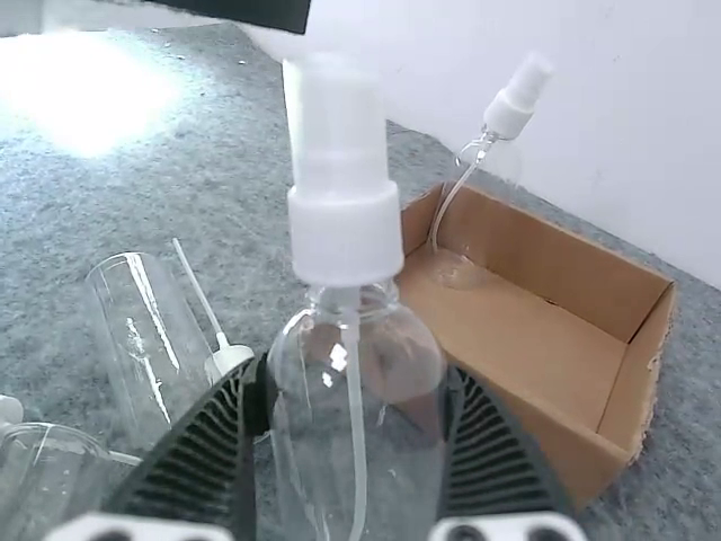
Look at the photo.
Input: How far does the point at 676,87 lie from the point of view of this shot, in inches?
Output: I'd estimate 16.3 in.
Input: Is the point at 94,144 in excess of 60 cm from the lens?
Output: nope
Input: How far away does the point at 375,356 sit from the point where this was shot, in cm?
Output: 10.7 cm or so.
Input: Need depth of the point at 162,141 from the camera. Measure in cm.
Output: It's roughly 43.9 cm from the lens.
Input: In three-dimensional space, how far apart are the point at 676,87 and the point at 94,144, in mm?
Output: It comes to 476 mm.
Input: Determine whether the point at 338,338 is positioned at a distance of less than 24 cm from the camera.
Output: yep
